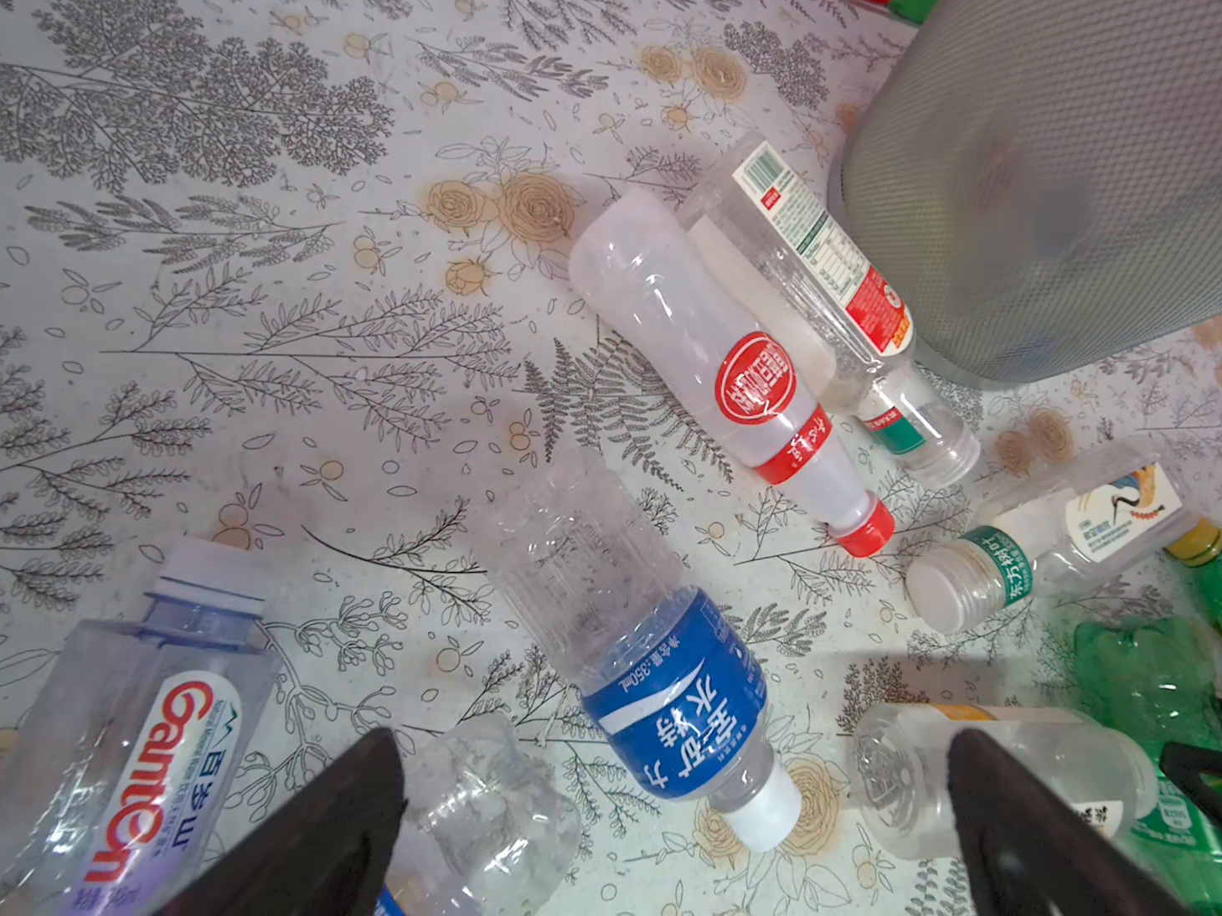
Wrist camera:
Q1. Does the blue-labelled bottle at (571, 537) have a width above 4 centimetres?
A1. yes

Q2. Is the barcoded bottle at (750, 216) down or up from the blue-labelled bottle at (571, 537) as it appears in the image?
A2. up

